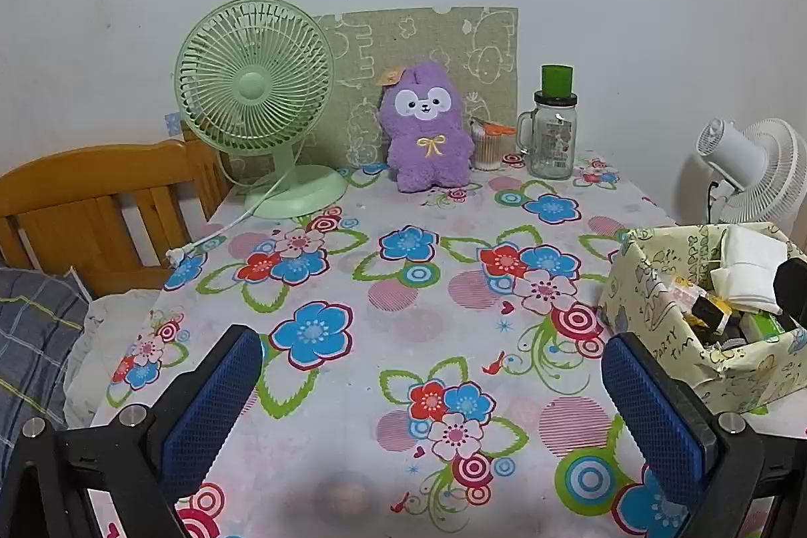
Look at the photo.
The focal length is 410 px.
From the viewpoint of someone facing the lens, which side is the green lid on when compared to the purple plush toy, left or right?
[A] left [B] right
A
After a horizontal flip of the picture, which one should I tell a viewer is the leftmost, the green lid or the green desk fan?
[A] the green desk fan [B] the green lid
B
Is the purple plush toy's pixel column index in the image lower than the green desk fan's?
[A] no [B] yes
A
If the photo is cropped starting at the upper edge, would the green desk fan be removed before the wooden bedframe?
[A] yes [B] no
A
